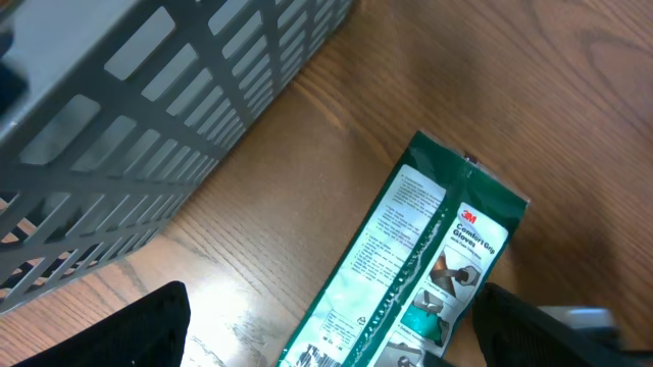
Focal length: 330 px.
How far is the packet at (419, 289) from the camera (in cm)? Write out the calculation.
True size ~ 12.9 cm
Edges: (348, 247), (461, 315)
Apparent size = sqrt((461 - 348)**2 + (315 - 247)**2) = 132 px
Distance from the camera = focal length * true size / apparent size = 330 * 12.9 / 132 = 32.2 cm
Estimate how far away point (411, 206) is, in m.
0.332
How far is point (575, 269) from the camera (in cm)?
34.4
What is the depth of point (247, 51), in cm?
16.9
